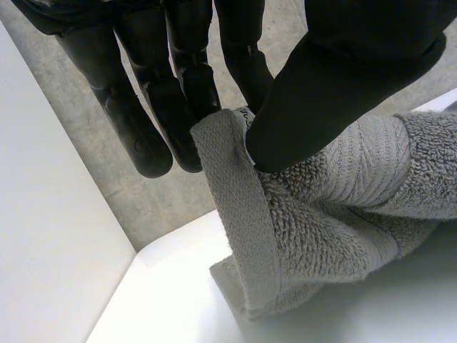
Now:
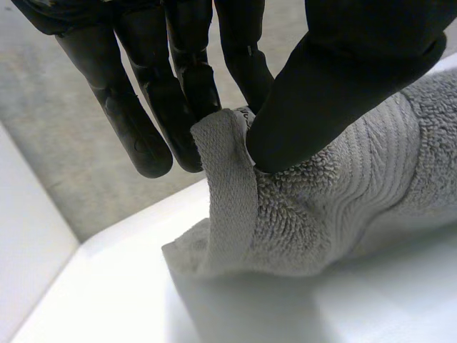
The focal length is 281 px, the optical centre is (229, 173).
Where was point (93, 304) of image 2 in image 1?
[157, 319]
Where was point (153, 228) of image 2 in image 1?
[210, 239]
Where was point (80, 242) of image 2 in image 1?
[136, 251]
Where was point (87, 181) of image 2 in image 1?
[143, 190]
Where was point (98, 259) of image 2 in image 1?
[157, 270]
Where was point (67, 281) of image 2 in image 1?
[128, 290]
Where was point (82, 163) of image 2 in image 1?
[139, 173]
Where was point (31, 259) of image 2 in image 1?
[94, 267]
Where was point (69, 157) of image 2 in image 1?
[127, 167]
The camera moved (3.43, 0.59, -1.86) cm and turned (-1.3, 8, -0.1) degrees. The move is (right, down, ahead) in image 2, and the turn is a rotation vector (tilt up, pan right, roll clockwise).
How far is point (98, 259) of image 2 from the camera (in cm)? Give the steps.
Same point in image 1: (157, 270)
Lens distortion: small
Without the rotation = (157, 270) rotated by (1.3, -8, 0.1) degrees = (114, 267)
Disparity in x = 114 − 98 = 16 px
Pixels from centre = 114 − 229 = -115 px
Depth = (focal length × move right − pixels from centre × move ahead) ÷ disparity = (281 × 3.43 − (-115) × (-1.86)) ÷ 16 = (963.83 − 213.9) ÷ 16 = 749.93 ÷ 16 = 46.9 cm
